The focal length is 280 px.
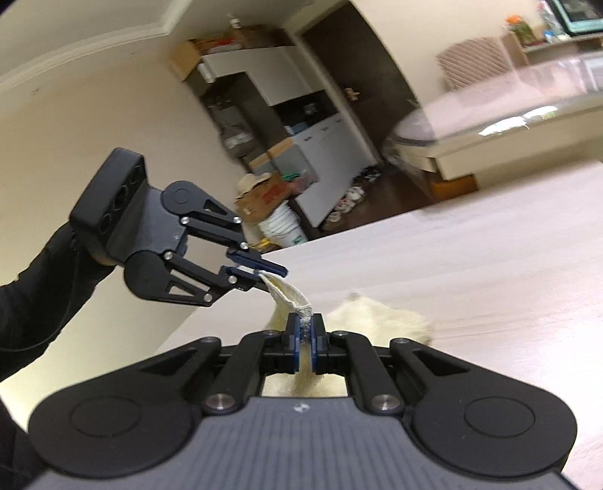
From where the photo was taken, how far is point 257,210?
2.09 meters

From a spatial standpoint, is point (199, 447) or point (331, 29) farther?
point (331, 29)

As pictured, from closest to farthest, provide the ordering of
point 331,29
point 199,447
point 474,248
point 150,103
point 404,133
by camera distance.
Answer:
1. point 199,447
2. point 474,248
3. point 404,133
4. point 150,103
5. point 331,29

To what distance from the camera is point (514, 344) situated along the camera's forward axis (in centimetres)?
14.3

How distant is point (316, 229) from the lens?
2419 millimetres

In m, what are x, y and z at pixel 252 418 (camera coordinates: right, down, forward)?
(-0.010, 0.033, 0.049)

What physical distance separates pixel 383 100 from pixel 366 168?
882mm

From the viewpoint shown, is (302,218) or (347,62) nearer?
(302,218)

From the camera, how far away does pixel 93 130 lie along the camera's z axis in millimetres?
1471

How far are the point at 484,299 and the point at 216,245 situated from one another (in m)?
2.07

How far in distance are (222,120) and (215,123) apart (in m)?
0.07

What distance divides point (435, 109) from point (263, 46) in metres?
2.69

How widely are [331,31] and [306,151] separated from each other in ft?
5.78

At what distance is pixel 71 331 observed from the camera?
125.6 centimetres

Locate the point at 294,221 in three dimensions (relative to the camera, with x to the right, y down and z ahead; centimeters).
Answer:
(-5.7, -29.0, 230.4)

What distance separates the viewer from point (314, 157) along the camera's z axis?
2.57 m

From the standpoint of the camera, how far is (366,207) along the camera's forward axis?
251.2 centimetres

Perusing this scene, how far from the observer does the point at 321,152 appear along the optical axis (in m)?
2.66

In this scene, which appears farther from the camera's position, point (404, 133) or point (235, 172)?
point (235, 172)

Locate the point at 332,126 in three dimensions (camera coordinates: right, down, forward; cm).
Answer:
(35.0, -146.3, 290.2)

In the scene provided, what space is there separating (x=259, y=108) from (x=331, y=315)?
2.54 m

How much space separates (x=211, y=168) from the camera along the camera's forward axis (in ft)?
7.19

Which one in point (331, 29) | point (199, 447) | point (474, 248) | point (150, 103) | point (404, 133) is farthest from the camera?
point (331, 29)
